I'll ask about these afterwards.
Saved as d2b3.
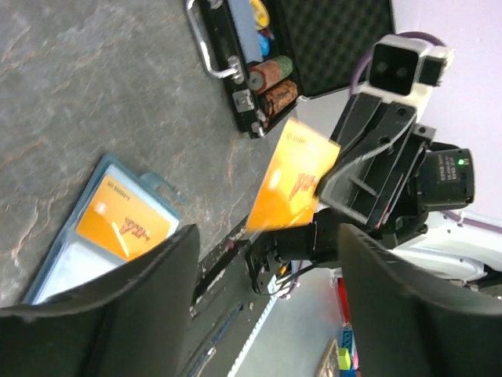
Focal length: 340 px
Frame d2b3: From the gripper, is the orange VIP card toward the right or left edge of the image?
Left.
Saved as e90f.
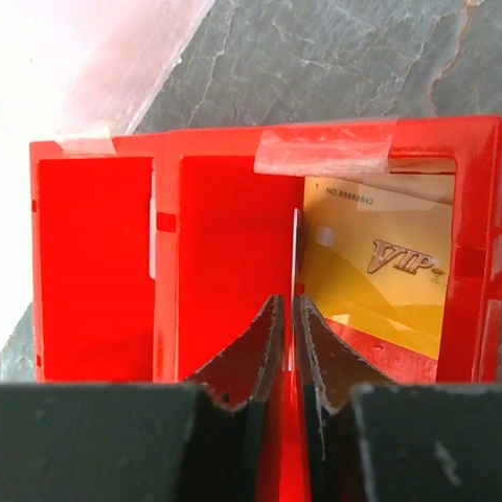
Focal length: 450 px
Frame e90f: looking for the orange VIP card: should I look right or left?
Right.
